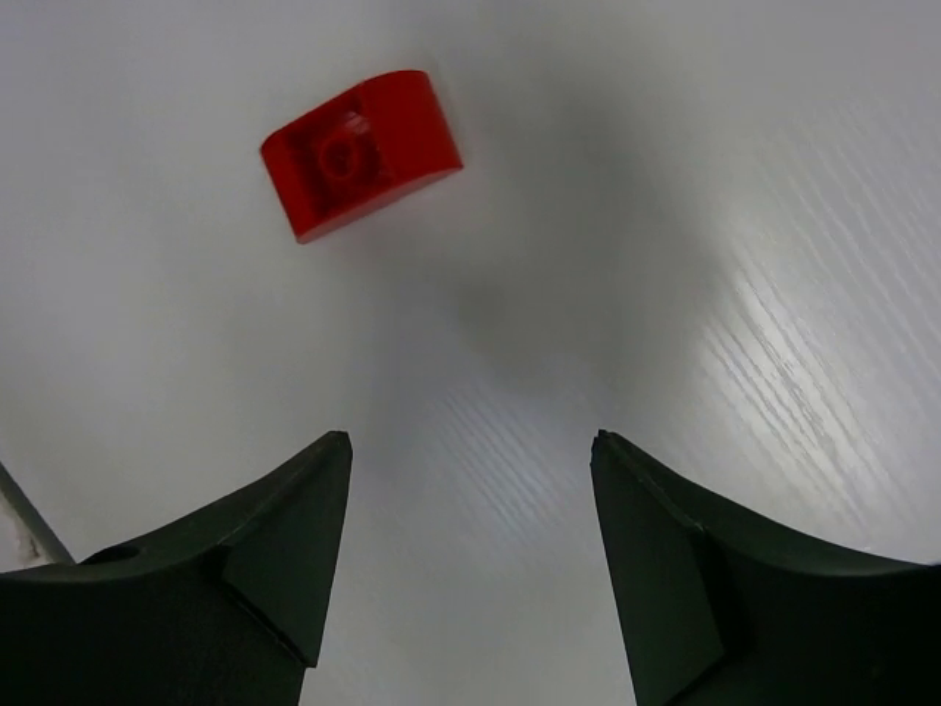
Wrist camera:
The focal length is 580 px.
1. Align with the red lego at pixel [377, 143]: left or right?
left
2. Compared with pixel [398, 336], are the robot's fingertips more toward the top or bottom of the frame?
bottom
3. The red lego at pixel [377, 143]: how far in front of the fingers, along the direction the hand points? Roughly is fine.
8 cm
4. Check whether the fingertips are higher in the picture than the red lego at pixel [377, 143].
no
